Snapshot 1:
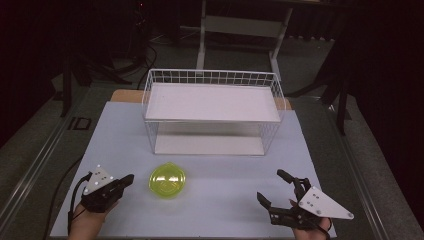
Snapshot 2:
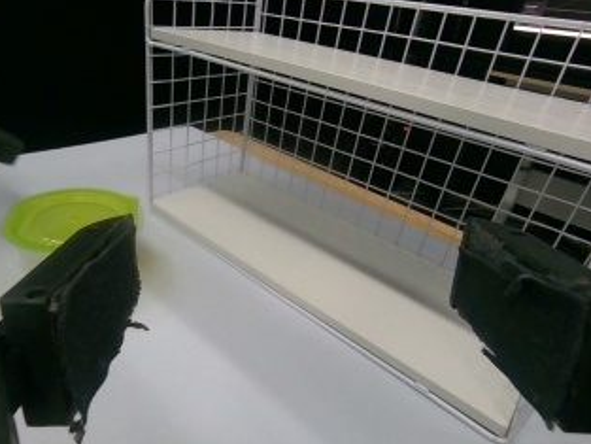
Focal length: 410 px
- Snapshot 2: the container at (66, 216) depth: 32.3 cm
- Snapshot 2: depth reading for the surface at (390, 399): 30.2 cm
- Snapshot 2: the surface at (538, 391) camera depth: 7.6 cm
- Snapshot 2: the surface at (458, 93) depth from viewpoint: 28.8 cm
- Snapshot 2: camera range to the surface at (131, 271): 8.9 cm
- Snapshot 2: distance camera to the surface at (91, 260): 7.2 cm
